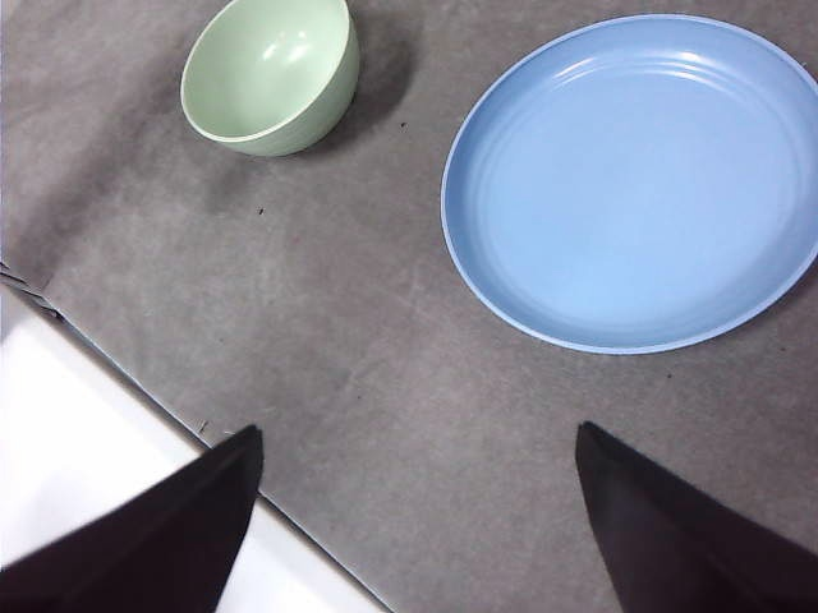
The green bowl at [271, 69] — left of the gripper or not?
yes
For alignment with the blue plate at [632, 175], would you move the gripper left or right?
right
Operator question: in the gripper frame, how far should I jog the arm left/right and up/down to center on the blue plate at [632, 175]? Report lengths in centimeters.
12.2 right; 2.1 up
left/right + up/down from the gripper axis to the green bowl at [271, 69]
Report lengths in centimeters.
12.0 left; 8.0 up
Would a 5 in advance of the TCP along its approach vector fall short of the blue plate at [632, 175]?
yes
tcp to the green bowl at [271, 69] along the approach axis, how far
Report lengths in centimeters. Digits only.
40.5
